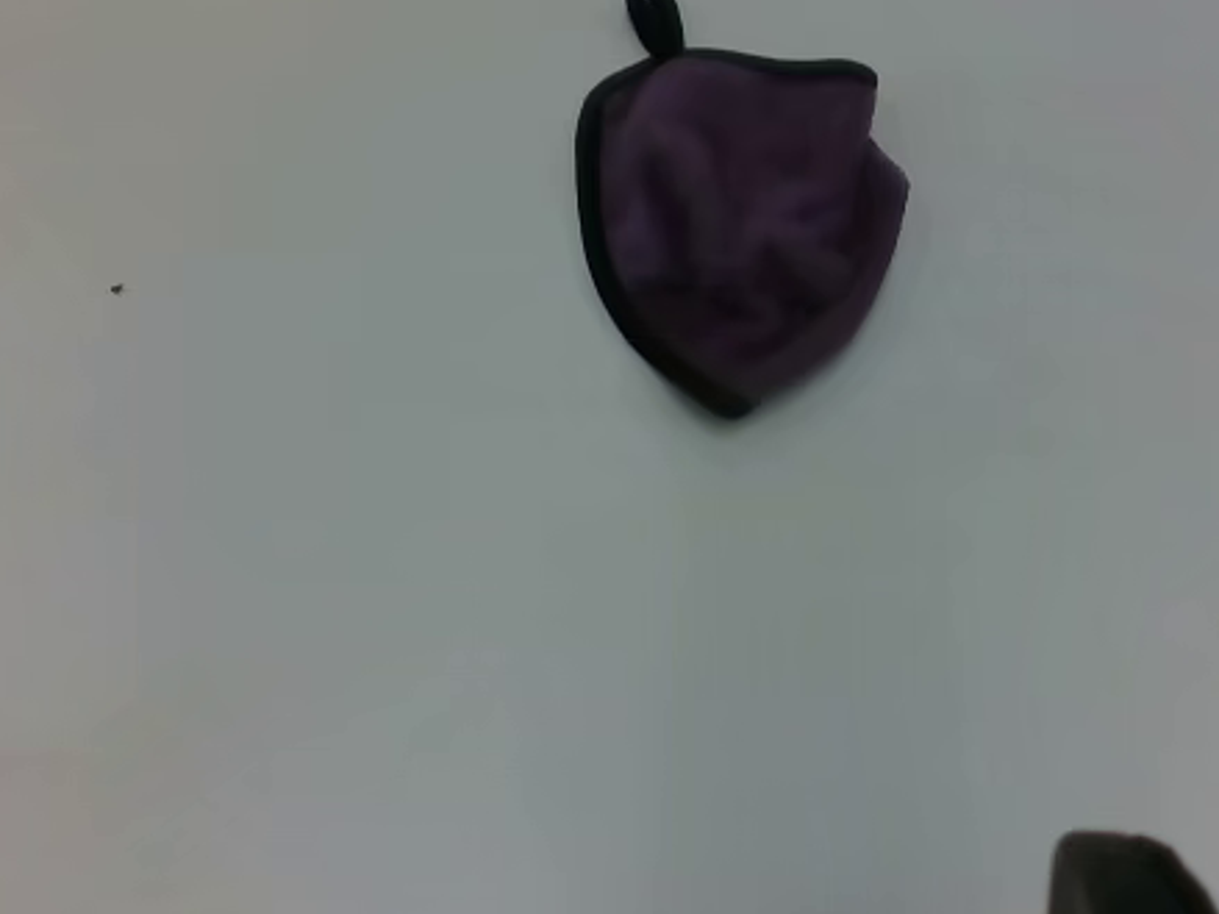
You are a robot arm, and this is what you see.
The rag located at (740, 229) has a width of 123 mm.
